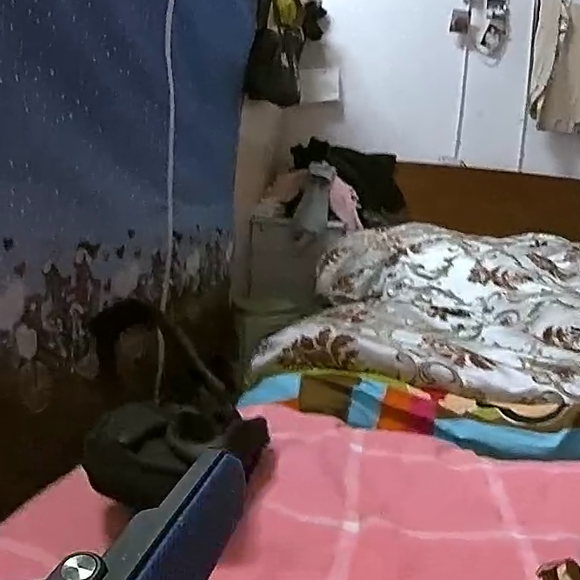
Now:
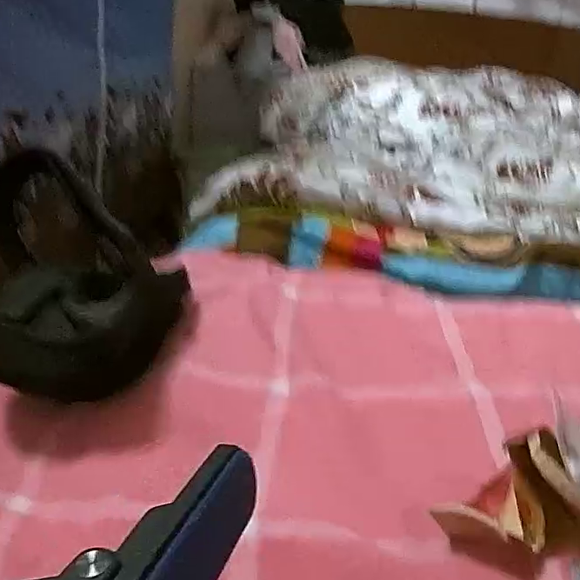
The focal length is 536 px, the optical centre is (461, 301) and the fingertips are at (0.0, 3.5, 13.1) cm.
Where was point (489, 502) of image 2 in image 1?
out of view
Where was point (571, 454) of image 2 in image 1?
out of view
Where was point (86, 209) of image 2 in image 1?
[186, 360]
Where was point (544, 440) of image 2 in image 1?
[570, 568]
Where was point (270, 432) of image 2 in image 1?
[343, 560]
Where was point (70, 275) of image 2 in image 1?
[172, 415]
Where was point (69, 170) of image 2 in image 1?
[167, 323]
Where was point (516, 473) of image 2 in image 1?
out of view
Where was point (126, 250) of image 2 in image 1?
[220, 400]
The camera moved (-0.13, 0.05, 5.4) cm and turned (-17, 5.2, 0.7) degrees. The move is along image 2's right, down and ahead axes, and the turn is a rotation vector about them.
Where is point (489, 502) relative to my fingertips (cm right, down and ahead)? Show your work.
In image 1: out of view, so can't triangulate
Estimated depth ≈ 19.4 cm
Right of the camera ≈ 1.1 cm
Down from the camera ≈ 7.7 cm
Offset = (right, down, depth) - fingertips = (1.1, 7.7, 19.4) - (0.0, 3.5, 13.1) = (1.1, 4.2, 6.3) cm
Between the fingers? no
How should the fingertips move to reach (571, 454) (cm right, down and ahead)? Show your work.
In image 1: out of view, so can't triangulate
Estimated depth ≈ 17.5 cm
Right of the camera ≈ 3.7 cm
Down from the camera ≈ 5.2 cm
Offset = (right, down, depth) - fingertips = (3.7, 5.2, 17.5) - (0.0, 3.5, 13.1) = (3.7, 1.7, 4.4) cm
Between the fingers? no
